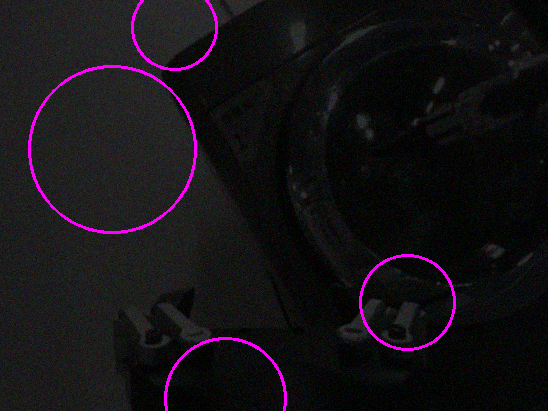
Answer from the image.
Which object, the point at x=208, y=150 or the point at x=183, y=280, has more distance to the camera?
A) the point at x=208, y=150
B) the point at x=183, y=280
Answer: B
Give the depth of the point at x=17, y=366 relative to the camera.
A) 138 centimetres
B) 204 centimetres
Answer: A
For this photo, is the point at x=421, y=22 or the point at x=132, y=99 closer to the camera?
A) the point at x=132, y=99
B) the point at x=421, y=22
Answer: B
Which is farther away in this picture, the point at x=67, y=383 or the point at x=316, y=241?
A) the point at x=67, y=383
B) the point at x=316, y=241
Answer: A
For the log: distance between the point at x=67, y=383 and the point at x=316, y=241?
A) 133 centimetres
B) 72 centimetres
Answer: A
